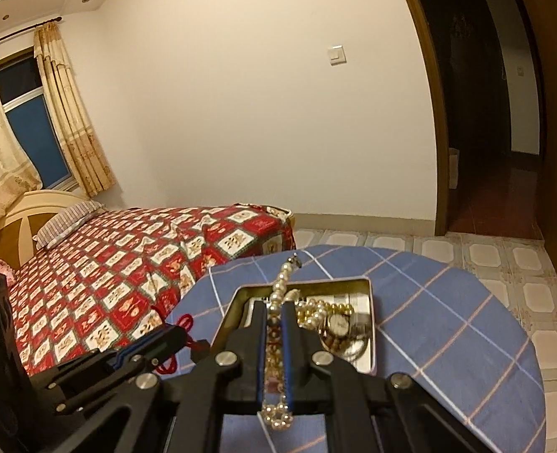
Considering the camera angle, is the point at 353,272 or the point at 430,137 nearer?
the point at 353,272

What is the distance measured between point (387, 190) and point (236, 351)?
143.6 cm

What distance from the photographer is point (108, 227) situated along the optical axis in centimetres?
113.9

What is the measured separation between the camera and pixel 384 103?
1.100 metres

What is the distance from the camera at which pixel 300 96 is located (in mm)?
1285

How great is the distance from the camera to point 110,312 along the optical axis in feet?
1.486

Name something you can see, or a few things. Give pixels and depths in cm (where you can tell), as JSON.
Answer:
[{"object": "cream-white pearl bead strand", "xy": [279, 289]}, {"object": "white dial", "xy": [338, 323], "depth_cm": 28.9}]

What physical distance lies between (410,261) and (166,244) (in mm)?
618

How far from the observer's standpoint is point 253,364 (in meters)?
0.075

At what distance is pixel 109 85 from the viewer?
5.906 feet

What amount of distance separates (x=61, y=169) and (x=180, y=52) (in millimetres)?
1391

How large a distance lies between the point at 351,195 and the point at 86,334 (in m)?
1.426

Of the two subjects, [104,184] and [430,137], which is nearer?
[430,137]

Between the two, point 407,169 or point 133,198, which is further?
point 133,198

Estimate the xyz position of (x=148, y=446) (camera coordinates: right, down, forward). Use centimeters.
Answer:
(-3.3, 5.5, 4.0)

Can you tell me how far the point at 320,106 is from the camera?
1265 mm

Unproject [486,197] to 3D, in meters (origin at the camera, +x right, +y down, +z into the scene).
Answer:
(1.627, -0.260, 1.506)

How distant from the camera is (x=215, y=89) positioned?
1.477m
